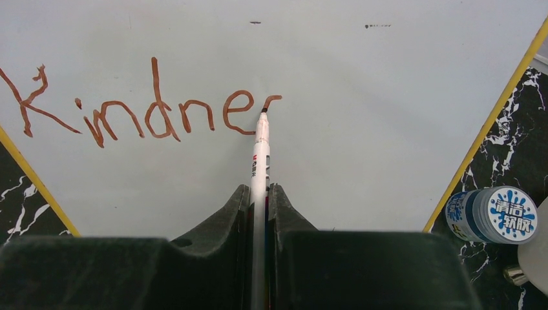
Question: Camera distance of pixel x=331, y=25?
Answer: Somewhere near 0.161 m.

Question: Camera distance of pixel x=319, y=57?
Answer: Somewhere near 0.172 m.

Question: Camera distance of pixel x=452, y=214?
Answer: Somewhere near 0.355 m.

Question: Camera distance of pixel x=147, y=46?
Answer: Somewhere near 0.160 m.

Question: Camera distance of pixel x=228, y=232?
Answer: Somewhere near 0.083 m.

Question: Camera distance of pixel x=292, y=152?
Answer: Somewhere near 0.216 m.

